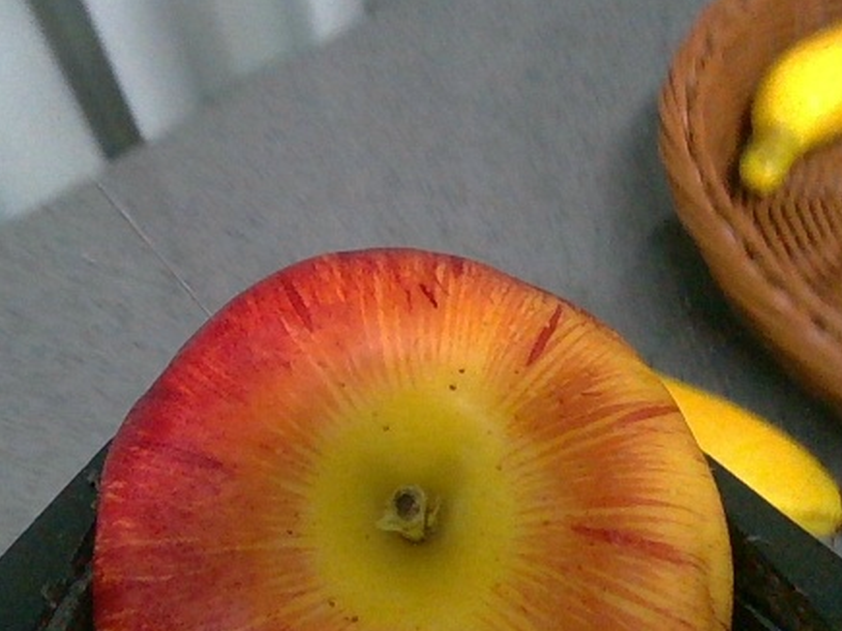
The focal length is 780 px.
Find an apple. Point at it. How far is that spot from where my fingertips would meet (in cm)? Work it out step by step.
Where the fingertips would meet: pixel (385, 418), depth ≈ 10.2 cm
Apple: pixel (405, 498), depth ≈ 7.0 cm
Ahead = object depth - fingertip depth = 7.0 - 10.2 = -3.2 cm
Right of the fingertips ≈ -0.1 cm
Down from the fingertips ≈ 0.2 cm
Straight-line distance = √(ahead² + right² + down²) = √((-3.2)² + (-0.1)² + 0.2²) = 3.2 cm
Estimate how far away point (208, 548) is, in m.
0.067
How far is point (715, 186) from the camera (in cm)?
23.3
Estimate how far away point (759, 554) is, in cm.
7.1
